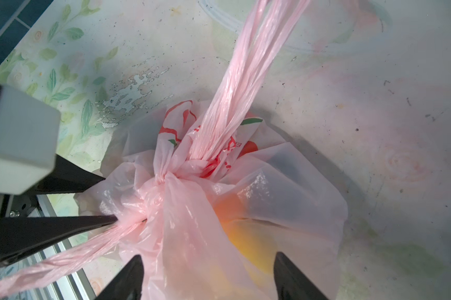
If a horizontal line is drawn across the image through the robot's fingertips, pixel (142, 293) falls below it.
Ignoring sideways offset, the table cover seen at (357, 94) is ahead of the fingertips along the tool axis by 16.7 centimeters.
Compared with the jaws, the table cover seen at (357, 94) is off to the right.
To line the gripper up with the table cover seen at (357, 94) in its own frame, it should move 18.8 centimeters to the right and 6.0 centimeters up.
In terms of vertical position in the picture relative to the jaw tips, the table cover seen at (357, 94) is further up.
